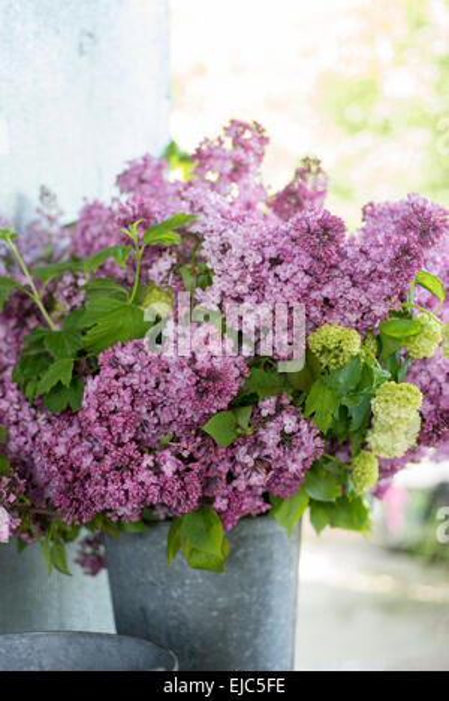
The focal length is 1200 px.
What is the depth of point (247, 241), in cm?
116.3
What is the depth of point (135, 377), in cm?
114.1
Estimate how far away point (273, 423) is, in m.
1.147
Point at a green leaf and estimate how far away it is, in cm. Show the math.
Position in the image: (117, 328)
Edge pixels: (84, 344), (142, 314)
Size in the image = √((142 - 84)² + (344 - 314)²) = 65 px
True size ≈ 6.5 cm
Depth = focal length · true size / size in the image = 1200 · 6.5 / 65 = 120.0 cm
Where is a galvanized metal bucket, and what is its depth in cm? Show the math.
Position in the image: (211, 598)
Edge pixels: (111, 585), (295, 609)
Size in the image = √((295 - 111)² + (609 - 585)²) = 186 px
True size ≈ 19.6 cm
Depth = focal length · true size / size in the image = 1200 · 19.6 / 186 = 126.5 cm
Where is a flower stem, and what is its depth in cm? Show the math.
Position in the image: (32, 286)
Edge pixels: (9, 239), (53, 329)
Size in the image = √((53 - 9)² + (329 - 239)²) = 100 px
True size ≈ 10.7 cm
Depth = focal length · true size / size in the image = 1200 · 10.7 / 100 = 128.4 cm
